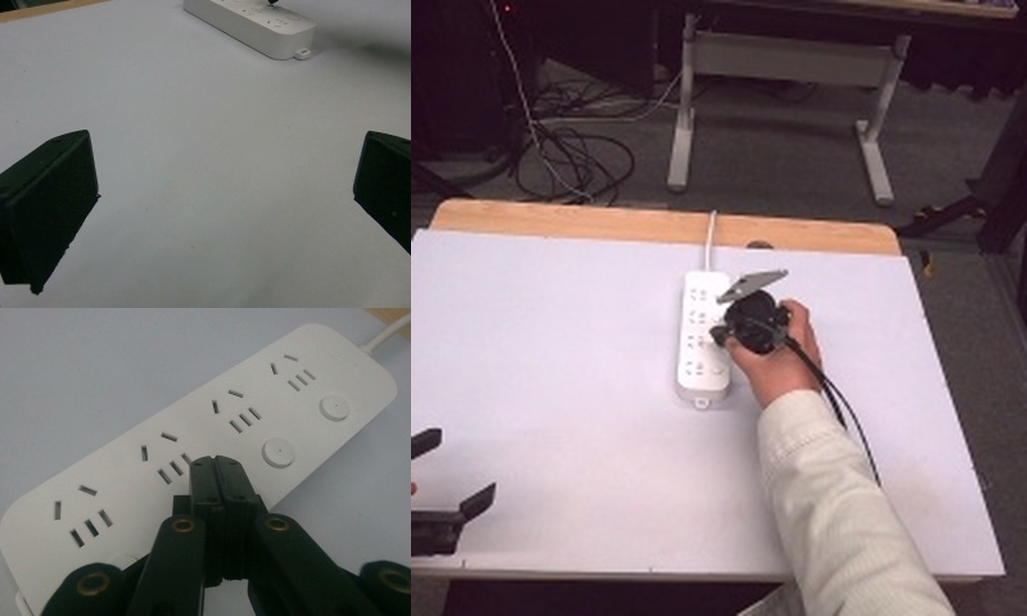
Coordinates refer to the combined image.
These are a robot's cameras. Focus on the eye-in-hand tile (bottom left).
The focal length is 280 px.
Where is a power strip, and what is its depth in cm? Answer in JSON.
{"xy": [123, 482], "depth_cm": 11.6}
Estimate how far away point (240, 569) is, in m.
0.075
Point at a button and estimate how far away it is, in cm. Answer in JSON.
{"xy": [277, 453], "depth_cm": 12.5}
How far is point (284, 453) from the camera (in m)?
0.125
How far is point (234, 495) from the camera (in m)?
0.075
